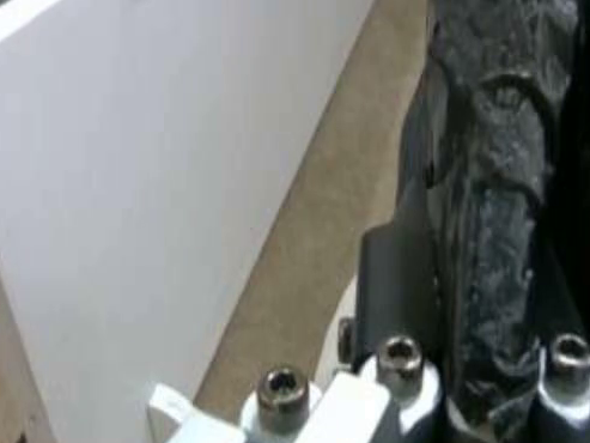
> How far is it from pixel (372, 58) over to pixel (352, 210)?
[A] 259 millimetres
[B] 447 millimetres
[B]
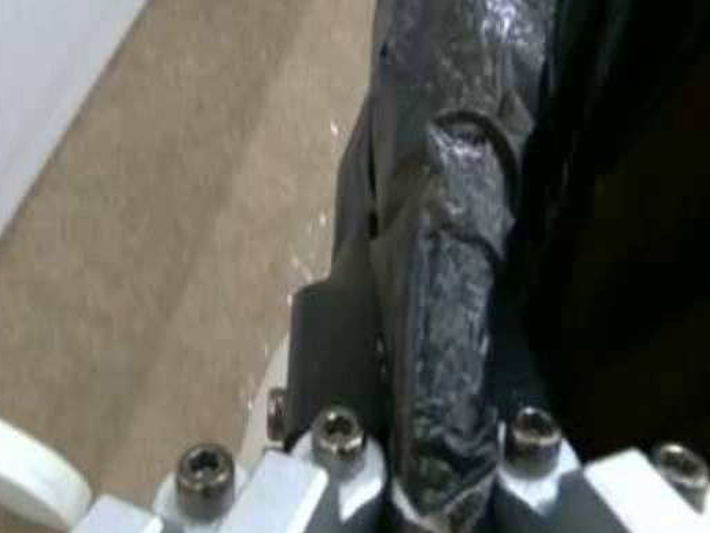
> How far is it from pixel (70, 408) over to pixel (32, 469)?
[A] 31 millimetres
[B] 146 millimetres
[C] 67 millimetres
[C]
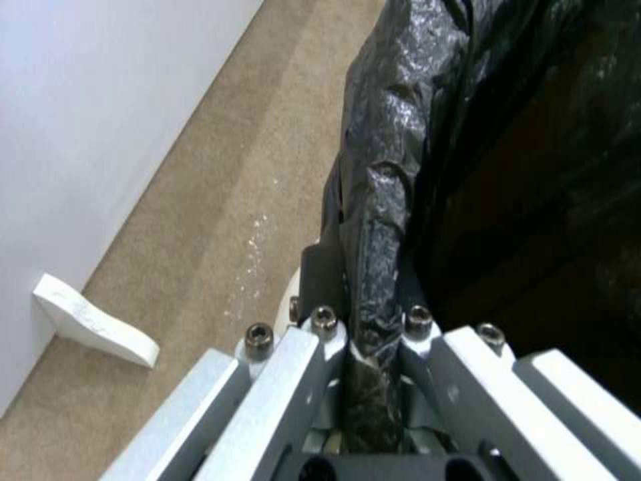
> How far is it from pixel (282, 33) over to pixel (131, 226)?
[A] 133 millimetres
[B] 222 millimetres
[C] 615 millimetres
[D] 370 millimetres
[C]
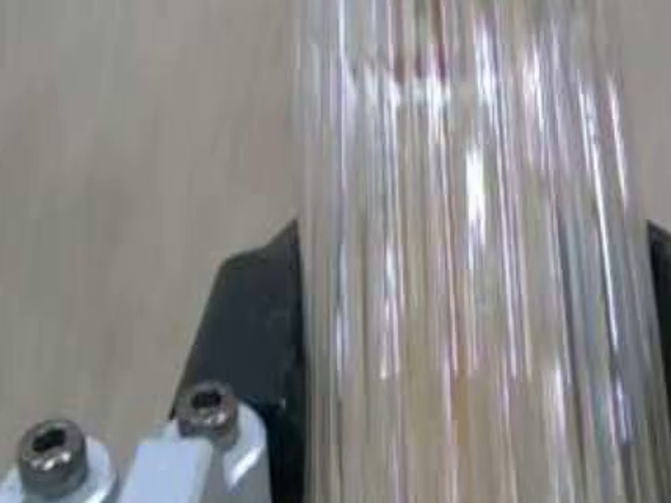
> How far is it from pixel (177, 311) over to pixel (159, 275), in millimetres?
17 millimetres.
